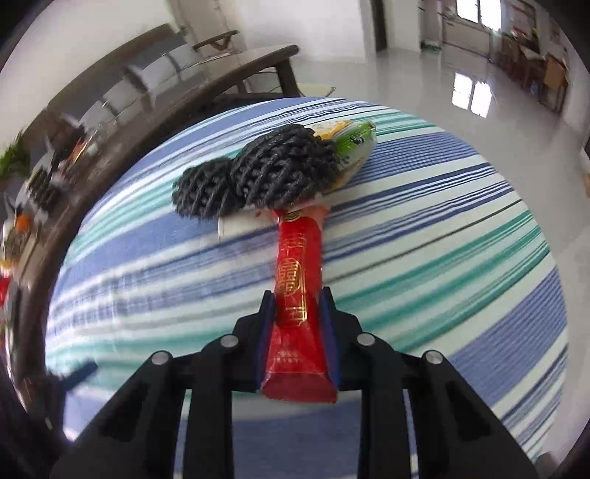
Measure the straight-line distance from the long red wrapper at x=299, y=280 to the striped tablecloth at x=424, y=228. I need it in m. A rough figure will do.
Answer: 0.11
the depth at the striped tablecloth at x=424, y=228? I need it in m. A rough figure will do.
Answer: 0.15
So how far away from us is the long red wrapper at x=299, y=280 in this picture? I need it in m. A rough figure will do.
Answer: 0.12
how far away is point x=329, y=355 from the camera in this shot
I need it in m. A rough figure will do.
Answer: 0.08
